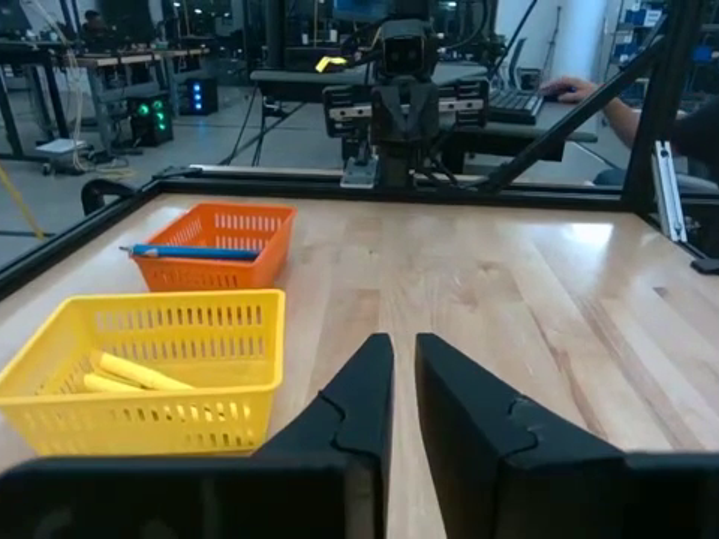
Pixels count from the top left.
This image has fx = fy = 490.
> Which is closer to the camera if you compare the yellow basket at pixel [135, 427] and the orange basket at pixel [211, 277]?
yellow basket
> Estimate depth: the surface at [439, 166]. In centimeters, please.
78.5
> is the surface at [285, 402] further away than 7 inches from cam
Yep.
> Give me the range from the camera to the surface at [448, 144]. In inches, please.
40.5
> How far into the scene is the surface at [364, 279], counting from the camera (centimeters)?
50.3
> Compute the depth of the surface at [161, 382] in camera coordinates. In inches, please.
12.5
